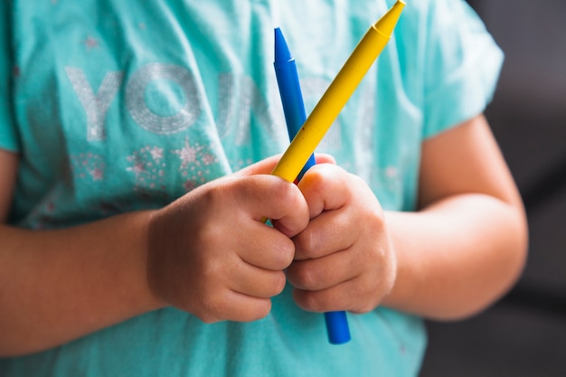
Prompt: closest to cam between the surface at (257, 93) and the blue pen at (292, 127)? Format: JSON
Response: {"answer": "blue pen at (292, 127)"}

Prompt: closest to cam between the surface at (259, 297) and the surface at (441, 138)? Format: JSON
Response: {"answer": "surface at (259, 297)"}

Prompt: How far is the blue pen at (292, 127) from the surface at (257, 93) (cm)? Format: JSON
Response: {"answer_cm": 7.3}

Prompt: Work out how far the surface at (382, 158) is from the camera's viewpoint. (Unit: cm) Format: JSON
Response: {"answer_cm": 49.7}

